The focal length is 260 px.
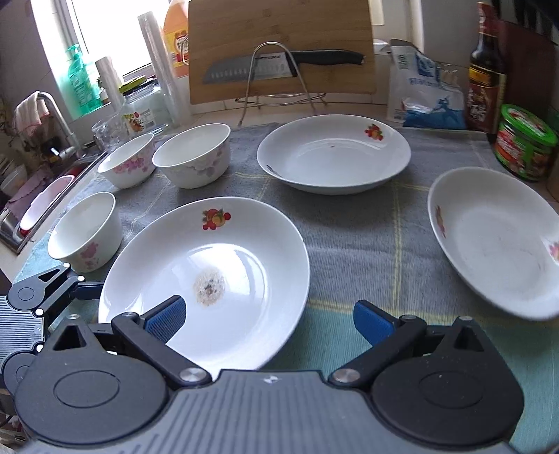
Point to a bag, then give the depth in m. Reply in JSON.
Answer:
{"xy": [424, 91], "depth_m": 0.312}

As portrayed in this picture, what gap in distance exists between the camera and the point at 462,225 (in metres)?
0.207

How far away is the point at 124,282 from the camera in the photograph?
213 mm

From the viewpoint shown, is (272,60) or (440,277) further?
(272,60)

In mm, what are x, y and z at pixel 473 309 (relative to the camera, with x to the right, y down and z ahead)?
(159, 55, 152)

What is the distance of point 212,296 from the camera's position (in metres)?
0.207

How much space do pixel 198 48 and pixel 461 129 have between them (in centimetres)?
50.7

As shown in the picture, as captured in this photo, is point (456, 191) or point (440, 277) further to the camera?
point (456, 191)

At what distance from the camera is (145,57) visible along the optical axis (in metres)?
0.628

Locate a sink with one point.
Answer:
(45, 195)

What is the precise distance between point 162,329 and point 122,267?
5.83 inches

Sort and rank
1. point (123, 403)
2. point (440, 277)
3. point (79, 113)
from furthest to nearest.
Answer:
point (79, 113), point (440, 277), point (123, 403)

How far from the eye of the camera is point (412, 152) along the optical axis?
304mm

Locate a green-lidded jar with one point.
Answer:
(524, 147)

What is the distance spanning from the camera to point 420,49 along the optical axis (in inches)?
13.01

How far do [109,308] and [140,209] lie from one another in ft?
0.584

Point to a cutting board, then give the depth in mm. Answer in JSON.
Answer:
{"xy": [314, 26], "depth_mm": 324}

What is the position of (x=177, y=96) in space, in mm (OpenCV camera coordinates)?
(-215, -329, 502)

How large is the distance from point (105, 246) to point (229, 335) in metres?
0.178

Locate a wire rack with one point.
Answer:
(283, 70)

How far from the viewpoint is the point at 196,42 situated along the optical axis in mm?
397

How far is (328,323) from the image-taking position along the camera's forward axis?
0.178m
